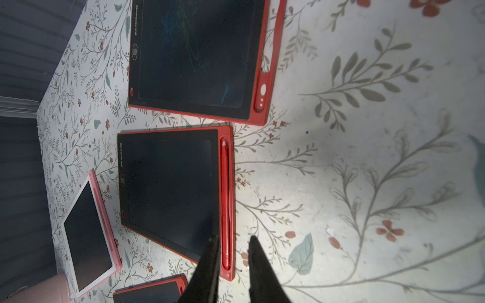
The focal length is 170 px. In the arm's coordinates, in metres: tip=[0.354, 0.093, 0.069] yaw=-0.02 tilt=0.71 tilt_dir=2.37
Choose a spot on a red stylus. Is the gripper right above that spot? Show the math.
Red stylus: pixel (224, 157)
Going straight down, the gripper lands at: (236, 245)
Error right in the picture ~ -0.046 m
Error up in the picture ~ 0.043 m
Picture right, in the arm's axes = (cos(yaw), sin(yaw)) = (cos(-0.02), sin(-0.02)) = (1.000, -0.020)
Picture up, in the arm's axes = (-sin(yaw), cos(yaw)) = (0.020, 1.000)
Move = error right * picture right + error up * picture up = -0.046 * (1.000, -0.020) + 0.043 * (0.020, 1.000) = (-0.045, 0.044) m
Target = tip + move = (0.354, 0.093) + (-0.045, 0.044) = (0.309, 0.137) m
Distance to move = sqrt((-0.045)**2 + 0.044**2) = 0.063 m
Lined up (within 0.02 m)? 0.063 >= 0.02, so no
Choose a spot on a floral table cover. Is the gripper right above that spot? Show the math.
Floral table cover: pixel (361, 167)
Going straight down, the gripper lands at: (236, 245)
Error right in the picture ~ 0.060 m
Error up in the picture ~ 0.040 m
Picture right, in the arm's axes = (cos(yaw), sin(yaw)) = (cos(-0.02), sin(-0.02)) = (1.000, -0.020)
Picture up, in the arm's axes = (-sin(yaw), cos(yaw)) = (0.020, 1.000)
Move = error right * picture right + error up * picture up = 0.060 * (1.000, -0.020) + 0.040 * (0.020, 1.000) = (0.061, 0.039) m
Target = tip + move = (0.354, 0.093) + (0.061, 0.039) = (0.415, 0.132) m
Distance to move = sqrt(0.061**2 + 0.039**2) = 0.072 m
Lined up (within 0.02 m)? 0.072 >= 0.02, so no
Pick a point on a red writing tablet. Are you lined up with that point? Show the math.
Red writing tablet: pixel (175, 165)
Going straight down, the gripper lands at: (236, 245)
Error right in the picture ~ -0.121 m
Error up in the picture ~ 0.031 m
Picture right, in the arm's axes = (cos(yaw), sin(yaw)) = (cos(-0.02), sin(-0.02)) = (1.000, -0.020)
Picture up, in the arm's axes = (-sin(yaw), cos(yaw)) = (0.020, 1.000)
Move = error right * picture right + error up * picture up = -0.121 * (1.000, -0.020) + 0.031 * (0.020, 1.000) = (-0.120, 0.033) m
Target = tip + move = (0.354, 0.093) + (-0.120, 0.033) = (0.234, 0.126) m
Distance to move = sqrt((-0.120)**2 + 0.033**2) = 0.124 m
Lined up (within 0.02 m)? 0.124 >= 0.02, so no
